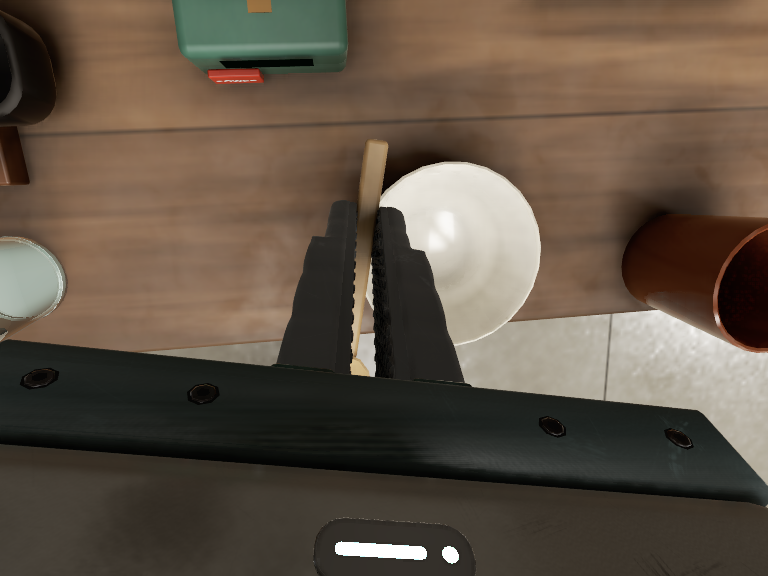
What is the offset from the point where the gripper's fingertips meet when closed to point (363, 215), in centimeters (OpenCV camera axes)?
(0.0, -0.5, -0.6)

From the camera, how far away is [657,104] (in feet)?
1.032

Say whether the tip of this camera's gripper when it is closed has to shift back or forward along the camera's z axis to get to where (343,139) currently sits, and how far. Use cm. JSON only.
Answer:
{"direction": "forward", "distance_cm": 9.1}

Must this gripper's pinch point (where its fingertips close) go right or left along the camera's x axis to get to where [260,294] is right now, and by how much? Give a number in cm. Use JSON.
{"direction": "left", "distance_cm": 7.9}

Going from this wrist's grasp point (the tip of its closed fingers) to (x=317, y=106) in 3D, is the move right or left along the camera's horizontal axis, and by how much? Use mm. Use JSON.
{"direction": "left", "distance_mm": 35}

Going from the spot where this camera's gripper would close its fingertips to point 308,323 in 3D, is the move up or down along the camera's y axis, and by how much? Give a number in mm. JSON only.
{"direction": "down", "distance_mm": 36}

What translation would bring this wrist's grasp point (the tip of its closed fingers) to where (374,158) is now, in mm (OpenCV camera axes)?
(5, -29, -13)

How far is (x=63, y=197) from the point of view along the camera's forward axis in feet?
0.944

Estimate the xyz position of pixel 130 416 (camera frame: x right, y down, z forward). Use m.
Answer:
(-0.037, 0.019, 0.064)

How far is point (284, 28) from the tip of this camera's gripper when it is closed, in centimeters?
12.1

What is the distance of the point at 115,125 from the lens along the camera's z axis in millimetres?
281

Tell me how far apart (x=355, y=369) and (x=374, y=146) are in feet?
0.354

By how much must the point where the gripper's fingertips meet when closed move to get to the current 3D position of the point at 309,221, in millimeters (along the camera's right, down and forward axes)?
(-43, -18, 102)

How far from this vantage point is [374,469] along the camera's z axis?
0.213 ft

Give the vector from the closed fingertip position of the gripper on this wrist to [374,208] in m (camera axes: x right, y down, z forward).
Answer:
(0.005, -0.008, -0.007)

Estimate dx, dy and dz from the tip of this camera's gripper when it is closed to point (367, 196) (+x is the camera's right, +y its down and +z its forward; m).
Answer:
(0.002, -0.013, -0.009)

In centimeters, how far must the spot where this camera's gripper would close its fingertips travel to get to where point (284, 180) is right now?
11.9

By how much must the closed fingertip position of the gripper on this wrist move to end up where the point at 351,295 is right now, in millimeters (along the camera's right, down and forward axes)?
(0, 30, -79)
